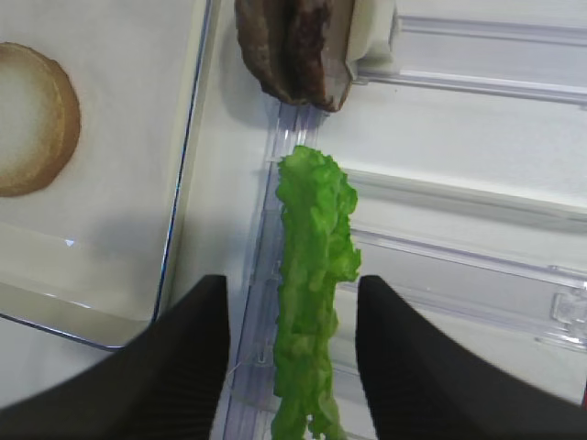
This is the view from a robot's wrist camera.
The frilly green lettuce @ (x=316, y=276) appears at a camera distance of 14.6 cm.
The scene depth at the point at (x=94, y=188) is 28.2 cm.
The z-distance from the camera to the point at (x=402, y=48) is 23.6 cm.
